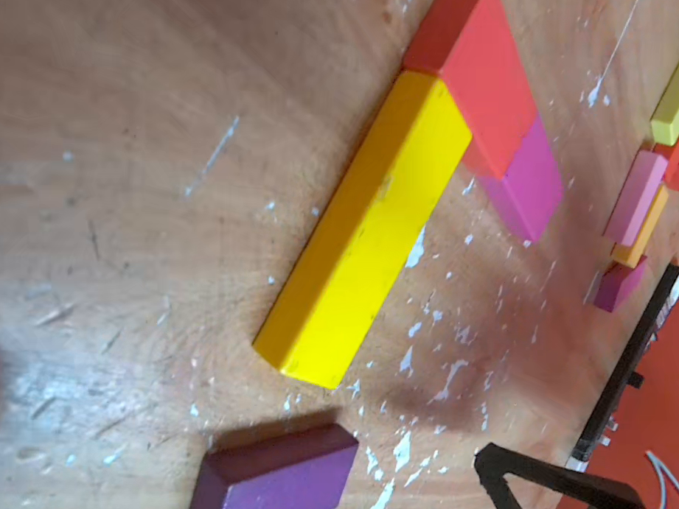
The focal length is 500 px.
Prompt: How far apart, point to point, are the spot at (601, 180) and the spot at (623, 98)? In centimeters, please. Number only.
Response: 4.6

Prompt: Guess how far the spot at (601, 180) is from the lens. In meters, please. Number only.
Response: 0.306

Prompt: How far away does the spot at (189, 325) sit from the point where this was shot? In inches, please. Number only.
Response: 5.0

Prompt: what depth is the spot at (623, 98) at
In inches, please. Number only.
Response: 11.2

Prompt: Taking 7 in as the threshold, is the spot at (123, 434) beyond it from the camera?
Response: No.

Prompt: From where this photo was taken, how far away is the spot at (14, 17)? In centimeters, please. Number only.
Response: 8.5

